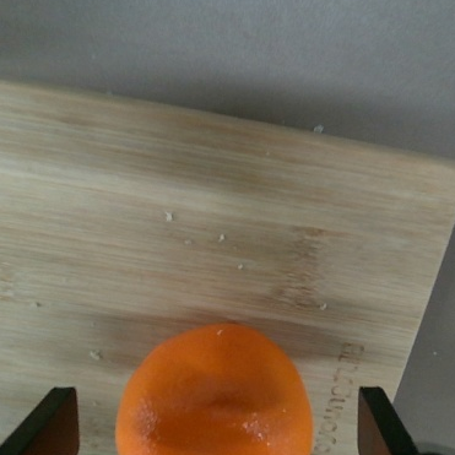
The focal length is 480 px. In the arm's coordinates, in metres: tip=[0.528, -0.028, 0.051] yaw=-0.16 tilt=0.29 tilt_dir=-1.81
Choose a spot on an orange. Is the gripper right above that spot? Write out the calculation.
Orange: at (214, 429)
Spot straight below the gripper: (219, 392)
Error right in the image ≈ -0.002 m
Error up in the image ≈ -0.009 m
Image right, in the arm's axes = (cos(yaw), sin(yaw)) = (cos(-0.16), sin(-0.16)) = (0.987, -0.159)
Image up, in the arm's axes = (-sin(yaw), cos(yaw)) = (0.159, 0.987)
Move = error right * image right + error up * image up = -0.002 * (0.987, -0.159) + (-0.009) * (0.159, 0.987) = (-0.003, -0.009) m
New position = tip + move = (0.528, -0.028) + (-0.003, -0.009) = (0.525, -0.037) m
Length of the move = sqrt((-0.003)^2 + (-0.009)^2) = 0.009 m
Lined up (within 0.02 m)? 0.009 < 0.02, so yes
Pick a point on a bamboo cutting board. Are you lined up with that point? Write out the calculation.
Bamboo cutting board: at (58, 229)
Spot straight below the gripper: (219, 392)
Error right in the image ≈ -0.068 m
Error up in the image ≈ 0.043 m
Image right, in the arm's axes = (cos(yaw), sin(yaw)) = (cos(-0.16), sin(-0.16)) = (0.987, -0.159)
Image up, in the arm's axes = (-sin(yaw), cos(yaw)) = (0.159, 0.987)
Move = error right * image right + error up * image up = -0.068 * (0.987, -0.159) + 0.043 * (0.159, 0.987) = (-0.060, 0.053) m
New position = tip + move = (0.528, -0.028) + (-0.060, 0.053) = (0.468, 0.025) m
Length of the move = sqrt((-0.060)^2 + 0.053^2) = 0.080 m
Lined up (within 0.02 m)? 0.080 >= 0.02, so no
